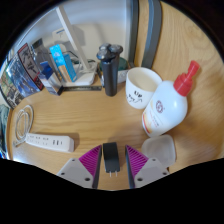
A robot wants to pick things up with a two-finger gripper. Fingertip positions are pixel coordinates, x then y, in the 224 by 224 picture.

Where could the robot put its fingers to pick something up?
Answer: [[100, 158], [122, 156]]

